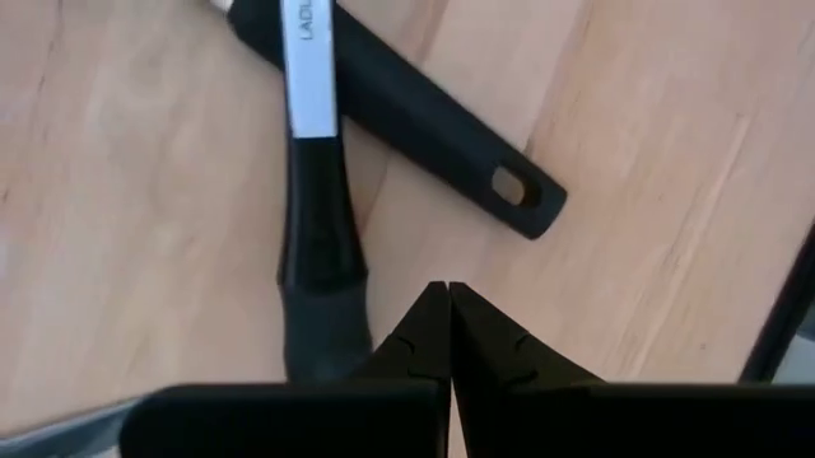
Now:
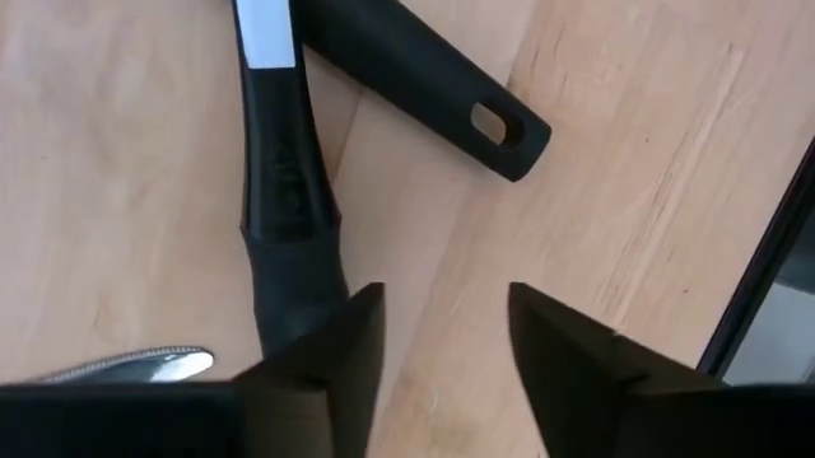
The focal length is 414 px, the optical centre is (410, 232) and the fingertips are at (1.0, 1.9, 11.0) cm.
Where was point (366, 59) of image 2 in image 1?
[397, 126]
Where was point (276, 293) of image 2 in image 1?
[306, 340]
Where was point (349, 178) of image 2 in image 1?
[378, 232]
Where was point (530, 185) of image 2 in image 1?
[547, 242]
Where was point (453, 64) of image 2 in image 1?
[474, 130]
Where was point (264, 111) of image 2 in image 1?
[305, 175]
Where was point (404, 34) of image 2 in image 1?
[431, 104]
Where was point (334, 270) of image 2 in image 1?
[361, 321]
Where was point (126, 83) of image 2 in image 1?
[182, 145]
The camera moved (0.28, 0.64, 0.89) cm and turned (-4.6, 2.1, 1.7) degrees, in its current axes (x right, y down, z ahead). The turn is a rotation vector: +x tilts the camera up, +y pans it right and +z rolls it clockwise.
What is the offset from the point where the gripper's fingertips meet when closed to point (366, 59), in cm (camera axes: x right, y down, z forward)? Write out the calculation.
In image 1: (397, 126)
Lens distortion: small
With the camera's turn undone = (397, 126) rotated by (4.6, -2.1, -1.7) degrees = (378, 90)
Disparity in y = 90 − 59 = 31 px
Pixels from centre = 90 − 232 = -142 px
Depth = (focal length × move down − pixels from centre × move ahead) ÷ disparity = (414 × 0.64 − (-142) × 0.89) ÷ 31 = (264.96 − (-126.38)) ÷ 31 = 391.34 ÷ 31 = 12.6 cm
Right of the camera = (x − centre x) × depth ÷ focal length = (366 − 410) × 12.6 ÷ 414 = -1.3 cm
Down from the camera = (y − centre y) × depth ÷ focal length = (59 − 232) × 12.6 ÷ 414 = -5.3 cm
Offset = (right, down, depth) − fingertips = (-1.3, -5.3, 12.6) − (1.0, 1.9, 11.0) = (-2.3, -7.2, 1.6) cm
If I closed now, would that point be between the fingertips? no
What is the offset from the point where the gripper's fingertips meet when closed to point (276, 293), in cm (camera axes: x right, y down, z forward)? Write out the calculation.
In image 1: (306, 340)
Lens distortion: small
With the camera's turn undone = (306, 340) rotated by (4.6, -2.1, -1.7) degrees = (294, 309)
Disparity in x = 294 − 276 = 18 px
Pixels from centre = 294 − 410 = -116 px
Depth = (focal length × move right − pixels from centre × move ahead) ÷ disparity = (414 × 0.28 − (-116) × 0.89) ÷ 18 = (115.92 − (-103.24)) ÷ 18 = 219.16 ÷ 18 = 12.2 cm
Right of the camera = (x − centre x) × depth ÷ focal length = (276 − 410) × 12.2 ÷ 414 = -3.9 cm
Down from the camera = (y − centre y) × depth ÷ focal length = (293 − 232) × 12.2 ÷ 414 = 1.8 cm
Offset = (right, down, depth) − fingertips = (-3.9, 1.8, 12.2) − (1.0, 1.9, 11.0) = (-4.9, -0.1, 1.2) cm
If I closed now, would that point be between the fingertips? maybe
